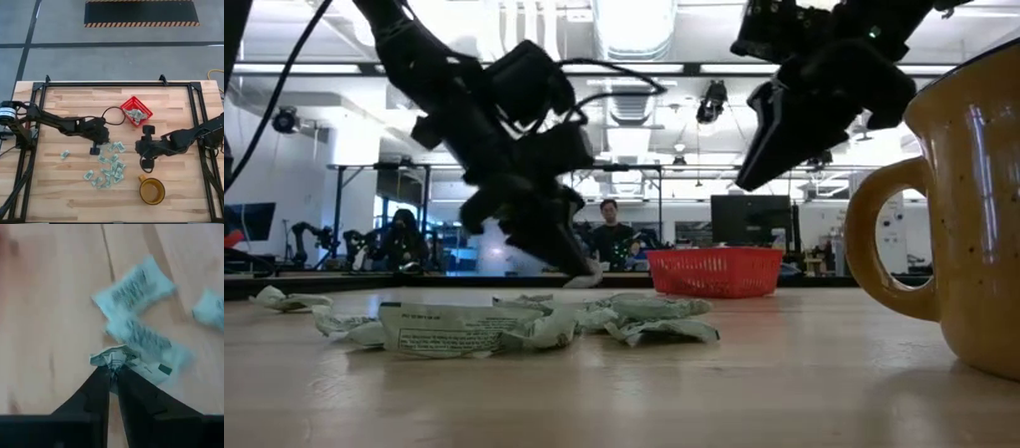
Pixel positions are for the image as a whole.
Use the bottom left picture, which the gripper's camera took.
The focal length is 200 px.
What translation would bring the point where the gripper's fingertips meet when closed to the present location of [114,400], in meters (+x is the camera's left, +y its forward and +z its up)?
(-0.001, 0.019, -0.021)

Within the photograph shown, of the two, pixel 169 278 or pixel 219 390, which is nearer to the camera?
pixel 219 390

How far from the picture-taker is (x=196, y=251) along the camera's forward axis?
167mm

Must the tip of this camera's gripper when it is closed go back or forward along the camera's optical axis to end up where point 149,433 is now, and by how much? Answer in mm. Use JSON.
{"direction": "back", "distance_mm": 50}

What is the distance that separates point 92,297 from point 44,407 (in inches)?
3.39

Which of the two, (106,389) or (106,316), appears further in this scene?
(106,316)

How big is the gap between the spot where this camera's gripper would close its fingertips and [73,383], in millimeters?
37

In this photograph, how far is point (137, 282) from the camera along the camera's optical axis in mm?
154

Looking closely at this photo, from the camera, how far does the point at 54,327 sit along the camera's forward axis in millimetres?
147

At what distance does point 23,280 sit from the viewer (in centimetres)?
16.2

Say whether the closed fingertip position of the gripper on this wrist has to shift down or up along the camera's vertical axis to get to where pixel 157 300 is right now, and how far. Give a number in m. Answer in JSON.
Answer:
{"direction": "up", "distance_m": 0.047}

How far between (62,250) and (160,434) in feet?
0.542

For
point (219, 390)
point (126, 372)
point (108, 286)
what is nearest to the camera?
point (126, 372)

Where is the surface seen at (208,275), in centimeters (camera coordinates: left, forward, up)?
(-7.3, 15.8, 4.5)

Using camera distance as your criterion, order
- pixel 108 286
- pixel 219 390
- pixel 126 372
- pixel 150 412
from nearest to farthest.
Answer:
1. pixel 150 412
2. pixel 126 372
3. pixel 219 390
4. pixel 108 286

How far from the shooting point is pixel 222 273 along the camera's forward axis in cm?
15.8

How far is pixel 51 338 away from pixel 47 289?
0.043 metres

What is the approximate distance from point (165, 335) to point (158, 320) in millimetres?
12

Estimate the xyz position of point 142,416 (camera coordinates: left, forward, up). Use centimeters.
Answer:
(-1.0, 6.4, -2.5)

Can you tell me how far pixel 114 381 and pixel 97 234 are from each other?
0.450 feet

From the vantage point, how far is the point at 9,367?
0.450 feet

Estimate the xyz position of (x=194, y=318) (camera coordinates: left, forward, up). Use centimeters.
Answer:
(-5.7, 14.6, 1.2)

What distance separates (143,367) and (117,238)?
0.374 ft

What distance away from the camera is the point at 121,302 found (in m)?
0.148

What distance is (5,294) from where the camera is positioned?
0.158 meters

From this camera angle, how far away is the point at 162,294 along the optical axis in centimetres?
15.1
